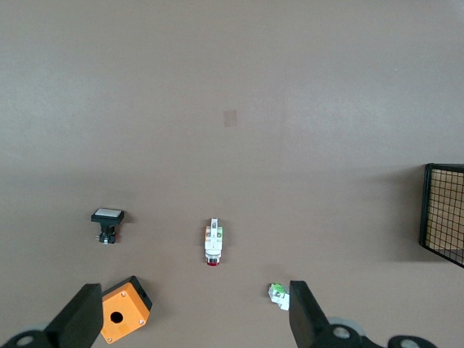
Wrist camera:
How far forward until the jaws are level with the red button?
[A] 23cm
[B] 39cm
[B] 39cm
